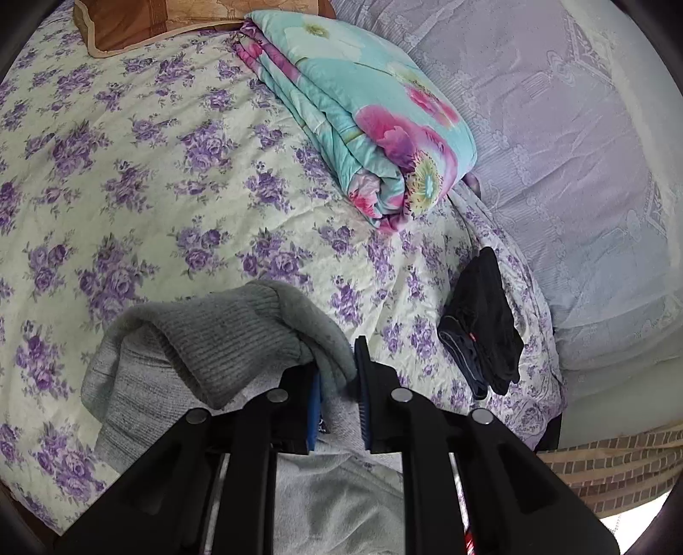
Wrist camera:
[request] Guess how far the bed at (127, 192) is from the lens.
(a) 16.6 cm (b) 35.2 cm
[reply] a
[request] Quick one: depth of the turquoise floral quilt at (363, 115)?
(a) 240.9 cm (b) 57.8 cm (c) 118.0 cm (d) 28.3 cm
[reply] d
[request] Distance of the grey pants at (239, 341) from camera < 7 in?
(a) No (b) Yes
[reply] b
